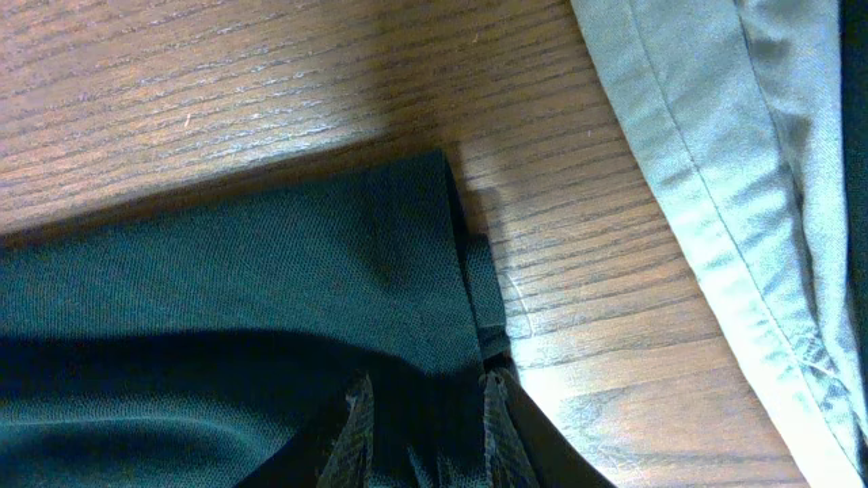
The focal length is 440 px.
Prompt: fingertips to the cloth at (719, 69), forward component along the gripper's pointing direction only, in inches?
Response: 1.8 in

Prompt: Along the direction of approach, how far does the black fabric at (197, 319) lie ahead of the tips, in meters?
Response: 0.039 m

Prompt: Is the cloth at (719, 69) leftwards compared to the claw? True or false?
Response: false

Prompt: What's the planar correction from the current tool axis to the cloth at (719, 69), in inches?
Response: 2.9 in right; 2.6 in up

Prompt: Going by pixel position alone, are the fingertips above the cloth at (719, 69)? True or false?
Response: false

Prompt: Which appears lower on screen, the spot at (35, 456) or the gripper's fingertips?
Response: the spot at (35, 456)

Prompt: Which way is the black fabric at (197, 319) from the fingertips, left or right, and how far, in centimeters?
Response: 7.1 cm left

